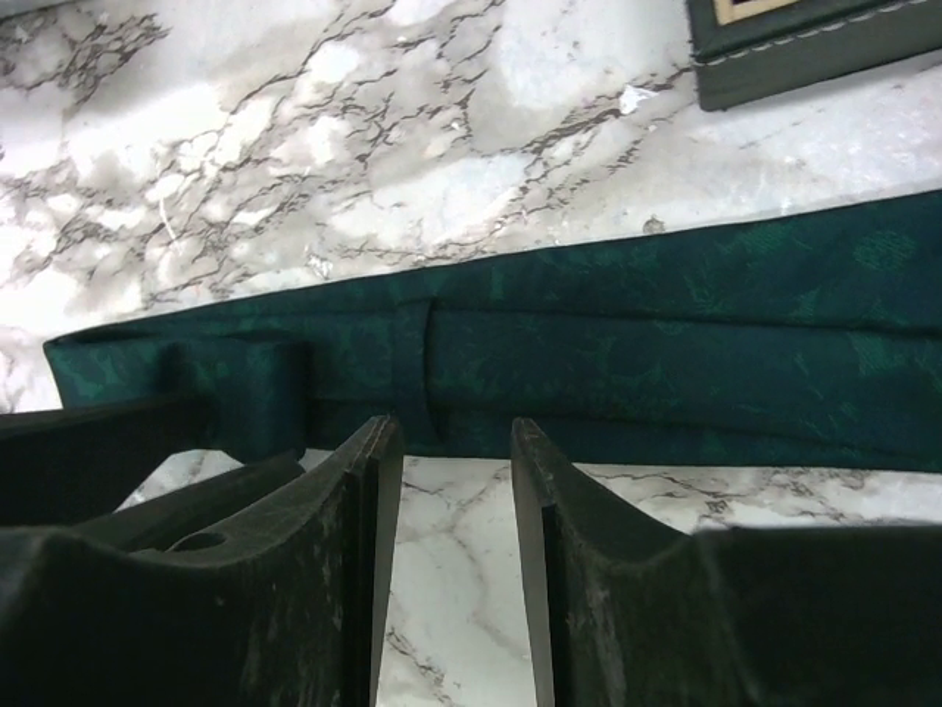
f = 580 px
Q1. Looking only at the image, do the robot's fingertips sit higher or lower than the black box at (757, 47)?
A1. Lower.

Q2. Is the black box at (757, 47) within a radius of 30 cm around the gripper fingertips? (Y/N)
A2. Y.

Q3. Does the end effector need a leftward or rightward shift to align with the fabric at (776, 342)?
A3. Right.

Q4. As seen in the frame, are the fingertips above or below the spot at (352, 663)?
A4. Above.

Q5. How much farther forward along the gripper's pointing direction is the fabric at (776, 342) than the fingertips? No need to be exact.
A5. Roughly 2 cm.

